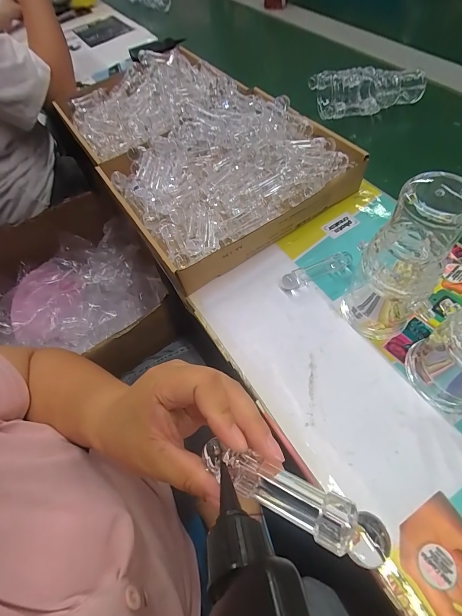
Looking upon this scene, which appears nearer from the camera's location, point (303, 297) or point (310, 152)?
point (303, 297)

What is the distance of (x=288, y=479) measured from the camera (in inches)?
6.22

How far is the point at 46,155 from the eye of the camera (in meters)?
0.805

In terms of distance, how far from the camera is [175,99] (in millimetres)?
569

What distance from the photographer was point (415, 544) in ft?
0.860

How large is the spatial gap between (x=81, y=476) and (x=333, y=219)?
42.8 centimetres

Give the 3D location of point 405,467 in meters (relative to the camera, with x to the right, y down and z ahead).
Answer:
(0.166, 0.152, 0.292)

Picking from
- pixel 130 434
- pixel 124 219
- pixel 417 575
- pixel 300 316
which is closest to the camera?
pixel 130 434

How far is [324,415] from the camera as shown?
322 millimetres

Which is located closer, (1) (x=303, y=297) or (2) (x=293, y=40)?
(1) (x=303, y=297)

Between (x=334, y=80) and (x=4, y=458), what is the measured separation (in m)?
0.693

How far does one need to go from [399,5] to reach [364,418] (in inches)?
50.51

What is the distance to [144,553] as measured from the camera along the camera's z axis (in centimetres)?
33.3

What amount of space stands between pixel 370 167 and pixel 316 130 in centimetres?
19.5

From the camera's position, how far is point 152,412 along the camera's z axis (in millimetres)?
183

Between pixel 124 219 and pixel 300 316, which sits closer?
pixel 300 316

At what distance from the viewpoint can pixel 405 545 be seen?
263 mm

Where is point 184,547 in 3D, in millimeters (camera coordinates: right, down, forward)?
(-57, 292, 372)

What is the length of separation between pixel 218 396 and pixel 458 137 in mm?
660

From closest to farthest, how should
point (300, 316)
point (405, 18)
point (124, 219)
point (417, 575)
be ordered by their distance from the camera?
point (417, 575), point (300, 316), point (124, 219), point (405, 18)

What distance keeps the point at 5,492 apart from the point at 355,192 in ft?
1.703

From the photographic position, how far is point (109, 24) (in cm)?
91.6

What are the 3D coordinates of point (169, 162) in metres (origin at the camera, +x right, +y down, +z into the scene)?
(-0.094, -0.224, 0.469)
